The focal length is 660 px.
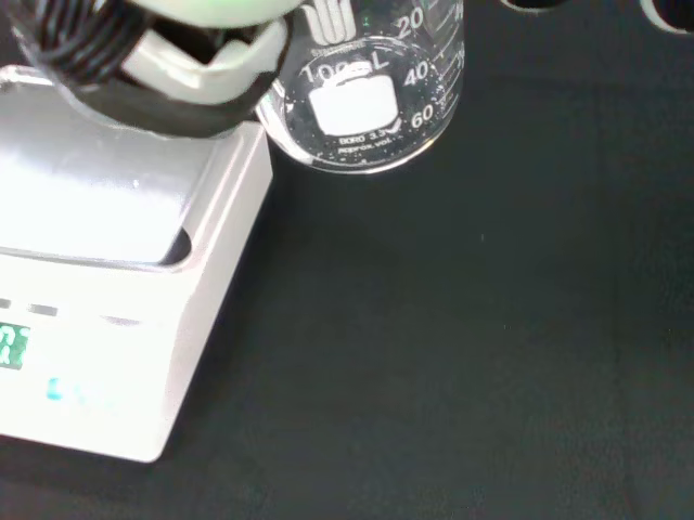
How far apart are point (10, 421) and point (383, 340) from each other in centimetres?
21.6

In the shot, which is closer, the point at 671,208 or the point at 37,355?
the point at 37,355

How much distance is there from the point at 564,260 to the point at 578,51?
0.857ft

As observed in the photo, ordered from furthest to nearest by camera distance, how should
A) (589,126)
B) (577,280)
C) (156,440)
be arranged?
1. (589,126)
2. (577,280)
3. (156,440)

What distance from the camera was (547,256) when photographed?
463 millimetres

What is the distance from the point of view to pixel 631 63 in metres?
0.609

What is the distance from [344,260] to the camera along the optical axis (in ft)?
1.519

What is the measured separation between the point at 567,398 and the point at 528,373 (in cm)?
2.6

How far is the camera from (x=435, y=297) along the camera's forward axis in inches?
17.39

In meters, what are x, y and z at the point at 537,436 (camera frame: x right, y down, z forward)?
(0.106, 0.100, 0.379)

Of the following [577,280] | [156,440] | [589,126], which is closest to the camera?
[156,440]

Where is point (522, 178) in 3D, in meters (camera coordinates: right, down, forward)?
(0.133, -0.064, 0.514)

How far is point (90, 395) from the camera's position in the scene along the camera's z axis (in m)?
0.360

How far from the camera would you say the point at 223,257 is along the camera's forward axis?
424 millimetres

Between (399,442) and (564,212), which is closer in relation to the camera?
(399,442)

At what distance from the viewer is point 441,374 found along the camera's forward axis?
0.405 metres

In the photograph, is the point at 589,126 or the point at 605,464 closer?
the point at 605,464

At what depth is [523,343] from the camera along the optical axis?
1.370 feet

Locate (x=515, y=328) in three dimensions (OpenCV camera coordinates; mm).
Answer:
(106, 44, 425)

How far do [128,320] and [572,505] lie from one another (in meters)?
0.260

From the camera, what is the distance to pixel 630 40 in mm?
633

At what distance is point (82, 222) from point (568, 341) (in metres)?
0.303

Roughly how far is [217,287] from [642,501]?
271mm
